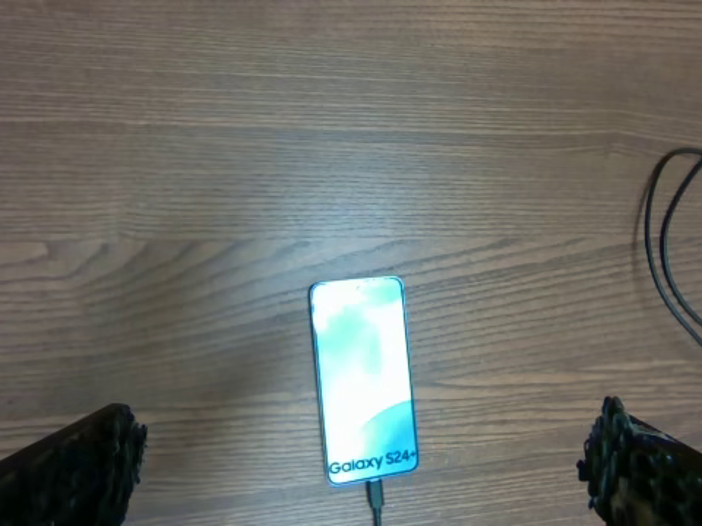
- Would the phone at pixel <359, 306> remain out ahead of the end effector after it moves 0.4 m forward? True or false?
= false
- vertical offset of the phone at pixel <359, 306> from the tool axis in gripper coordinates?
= 0.124 m down
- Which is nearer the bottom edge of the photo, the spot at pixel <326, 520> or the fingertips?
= the spot at pixel <326, 520>
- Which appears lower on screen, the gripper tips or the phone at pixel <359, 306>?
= the gripper tips
